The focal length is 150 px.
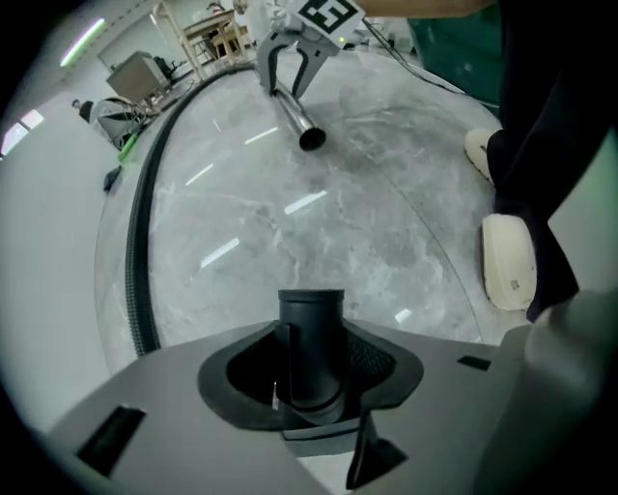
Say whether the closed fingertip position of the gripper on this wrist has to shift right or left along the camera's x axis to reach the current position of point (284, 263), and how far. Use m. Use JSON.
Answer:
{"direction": "left", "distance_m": 0.032}

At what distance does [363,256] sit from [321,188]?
0.10 meters

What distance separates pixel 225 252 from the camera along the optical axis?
16.6cm

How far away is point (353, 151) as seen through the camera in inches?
7.27

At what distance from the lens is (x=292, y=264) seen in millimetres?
154

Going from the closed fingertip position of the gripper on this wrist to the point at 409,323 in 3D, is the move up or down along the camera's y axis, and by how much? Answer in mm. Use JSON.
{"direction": "down", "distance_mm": 24}

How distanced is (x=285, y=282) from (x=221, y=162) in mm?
230

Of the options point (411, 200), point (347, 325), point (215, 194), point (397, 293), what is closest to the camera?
point (347, 325)

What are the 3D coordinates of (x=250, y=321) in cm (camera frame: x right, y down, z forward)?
(-6.1, 7.8, 14.3)

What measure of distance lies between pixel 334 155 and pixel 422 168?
13.5 cm

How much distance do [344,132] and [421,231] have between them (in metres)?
0.19

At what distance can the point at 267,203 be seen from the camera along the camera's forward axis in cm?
17.6

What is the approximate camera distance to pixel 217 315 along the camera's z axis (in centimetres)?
14.7

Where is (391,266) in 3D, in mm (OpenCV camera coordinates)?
(90, 18, 142)

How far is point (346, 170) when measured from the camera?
0.18 m

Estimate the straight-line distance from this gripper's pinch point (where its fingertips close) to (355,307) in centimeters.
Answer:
4.8

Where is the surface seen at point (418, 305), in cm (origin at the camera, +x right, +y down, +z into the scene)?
(11.9, 5.9, 12.8)

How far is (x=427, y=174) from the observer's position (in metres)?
0.17

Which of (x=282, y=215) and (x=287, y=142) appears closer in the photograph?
(x=282, y=215)

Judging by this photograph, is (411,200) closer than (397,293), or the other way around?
(397,293)

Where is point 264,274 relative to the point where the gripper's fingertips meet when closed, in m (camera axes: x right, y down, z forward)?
(-0.055, -0.027, 0.044)

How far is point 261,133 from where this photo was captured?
0.709 ft

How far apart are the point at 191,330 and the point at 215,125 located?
1.395 feet

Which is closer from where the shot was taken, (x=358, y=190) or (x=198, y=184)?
(x=358, y=190)

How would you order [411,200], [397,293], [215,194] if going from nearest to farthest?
[397,293] < [411,200] < [215,194]

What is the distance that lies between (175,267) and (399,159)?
0.37 meters

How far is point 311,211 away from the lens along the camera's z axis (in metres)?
0.17
